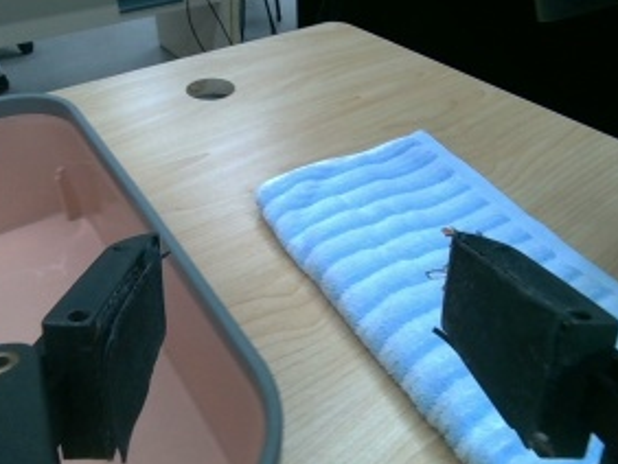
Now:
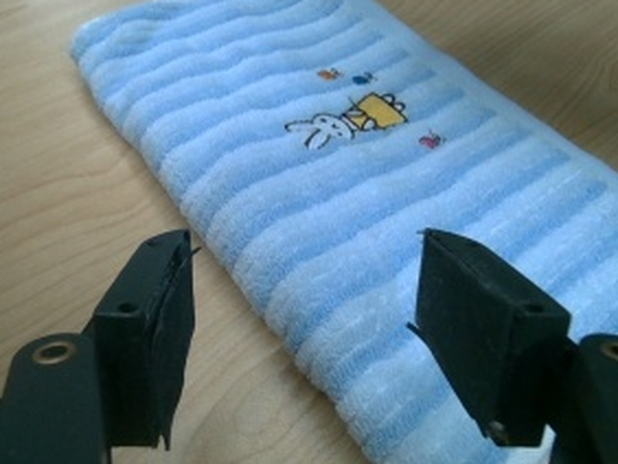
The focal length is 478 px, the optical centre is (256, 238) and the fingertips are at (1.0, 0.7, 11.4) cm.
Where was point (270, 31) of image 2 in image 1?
[401, 193]
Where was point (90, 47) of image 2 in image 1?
[274, 198]
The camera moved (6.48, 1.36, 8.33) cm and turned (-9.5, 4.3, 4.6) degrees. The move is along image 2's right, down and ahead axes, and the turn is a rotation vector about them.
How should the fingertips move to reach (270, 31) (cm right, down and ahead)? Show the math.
Match in image 1: (401, 193)
Lens distortion: small
With the camera's turn undone = (401, 193) rotated by (9.5, -4.3, -4.6) degrees = (359, 102)
Parallax in x = 359 - 270 = 89 px
Pixels from centre = 359 - 256 = 103 px
Depth = (focal length * move right - pixels from centre * move ahead) / parallax = (478 * 6.48 - 103 * 8.33) / 89 = (3097.44 - 857.99) / 89 = 2239.45 / 89 = 25.2 cm
Right of the camera = (x - centre x) * depth / focal length = (270 - 256) * 25.2 / 478 = 0.7 cm
Down from the camera = (y - centre y) * depth / focal length = (31 - 238) * 25.2 / 478 = -10.9 cm
From the fingertips = (right, down, depth) - fingertips = (0.7, -10.9, 25.2) - (1.0, 0.7, 11.4) = (-0.3, -11.6, 13.8) cm
Between the fingers? no
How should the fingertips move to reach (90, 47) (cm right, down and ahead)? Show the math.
Match in image 1: (274, 198)
Lens distortion: small
With the camera's turn undone = (274, 198) rotated by (9.5, -4.3, -4.6) degrees = (231, 116)
Parallax in x = 231 - 90 = 141 px
Pixels from centre = 231 - 256 = -25 px
Depth = (focal length * move right - pixels from centre * move ahead) / parallax = (478 * 6.48 - (-25) * 8.33) / 141 = (3097.44 - (-208.25)) / 141 = 3305.69 / 141 = 23.4 cm
Right of the camera = (x - centre x) * depth / focal length = (90 - 256) * 23.4 / 478 = -8.1 cm
Down from the camera = (y - centre y) * depth / focal length = (47 - 238) * 23.4 / 478 = -9.4 cm
From the fingertips = (right, down, depth) - fingertips = (-8.1, -9.4, 23.4) - (1.0, 0.7, 11.4) = (-9.1, -10.1, 12.0) cm
Between the fingers? no
